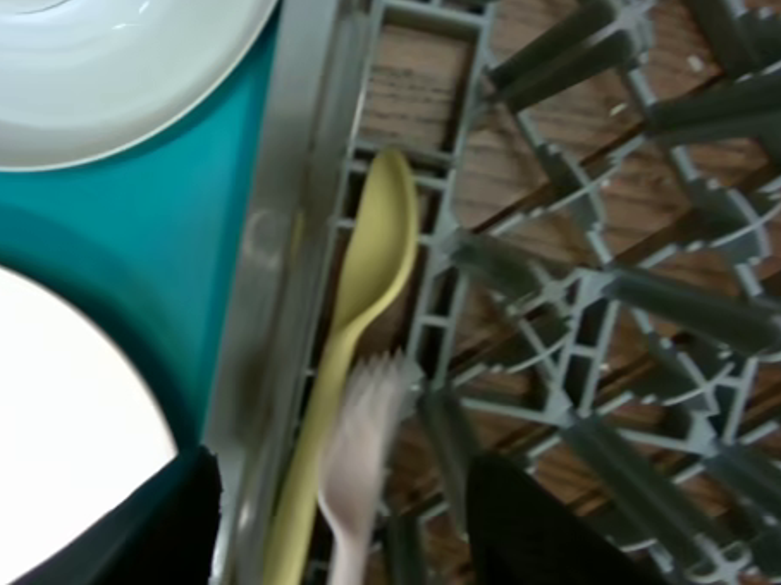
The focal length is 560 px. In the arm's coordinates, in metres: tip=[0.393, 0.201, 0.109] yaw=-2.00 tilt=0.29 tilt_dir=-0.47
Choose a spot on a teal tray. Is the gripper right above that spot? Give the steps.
Teal tray: pixel (117, 229)
Going straight down, the gripper lands at: (339, 347)
Error right in the picture ≈ -0.079 m
Error up in the picture ≈ 0.035 m
Picture right, in the arm's axes = (cos(yaw), sin(yaw)) = (cos(-2.00), sin(-2.00)) = (-0.416, -0.909)
Picture up, in the arm's axes = (-sin(yaw), cos(yaw)) = (0.909, -0.416)
Move = error right * picture right + error up * picture up = -0.079 * (-0.416, -0.909) + 0.035 * (0.909, -0.416) = (0.065, 0.057) m
Target = tip + move = (0.393, 0.201) + (0.065, 0.057) = (0.458, 0.258) m
Distance to move = sqrt(0.065^2 + 0.057^2) = 0.086 m
Lined up (within 0.02 m)? 0.086 >= 0.02, so no
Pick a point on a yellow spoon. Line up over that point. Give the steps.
Yellow spoon: pixel (377, 264)
Going straight down, the gripper lands at: (339, 347)
Error right in the picture ≈ 0.012 m
Error up in the picture ≈ 0.026 m
Picture right, in the arm's axes = (cos(yaw), sin(yaw)) = (cos(-2.00), sin(-2.00)) = (-0.416, -0.909)
Picture up, in the arm's axes = (-sin(yaw), cos(yaw)) = (0.909, -0.416)
Move = error right * picture right + error up * picture up = 0.012 * (-0.416, -0.909) + 0.026 * (0.909, -0.416) = (0.019, -0.022) m
Target = tip + move = (0.393, 0.201) + (0.019, -0.022) = (0.412, 0.179) m
Distance to move = sqrt(0.019^2 + (-0.022)^2) = 0.029 m
Lined up already (within 0.02 m)? 0.029 >= 0.02, so no
